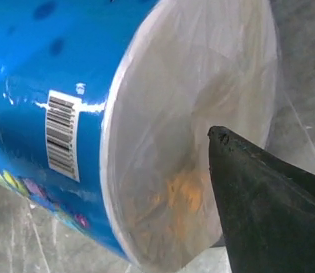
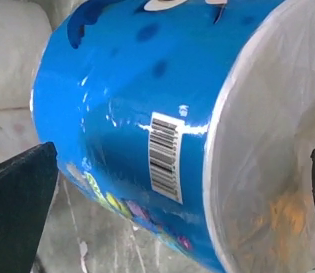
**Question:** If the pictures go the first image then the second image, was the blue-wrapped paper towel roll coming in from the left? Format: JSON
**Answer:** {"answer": "yes"}

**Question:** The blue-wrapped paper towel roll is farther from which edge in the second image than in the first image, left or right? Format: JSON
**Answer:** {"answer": "left"}

